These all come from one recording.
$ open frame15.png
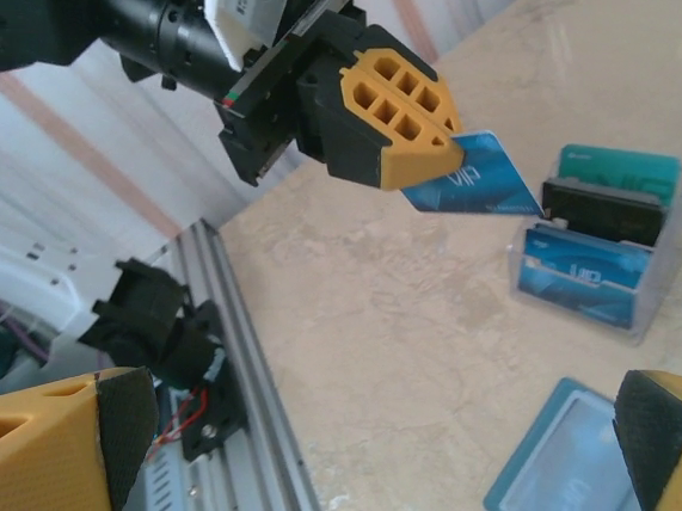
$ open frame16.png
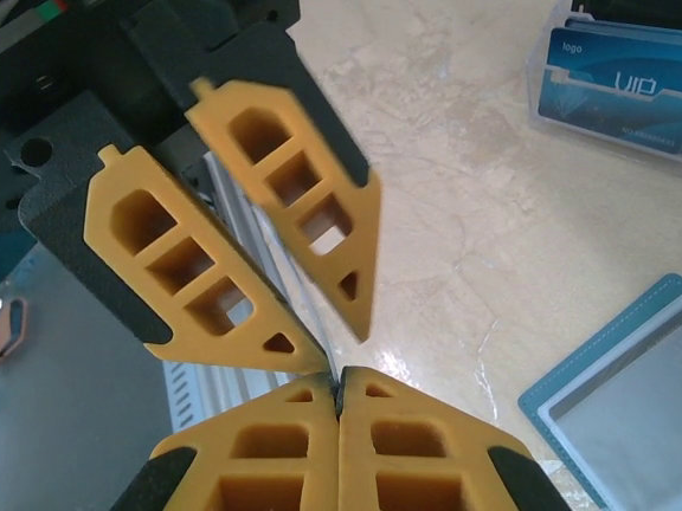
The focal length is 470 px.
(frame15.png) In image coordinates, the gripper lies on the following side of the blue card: left.
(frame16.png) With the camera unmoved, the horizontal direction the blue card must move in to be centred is left.
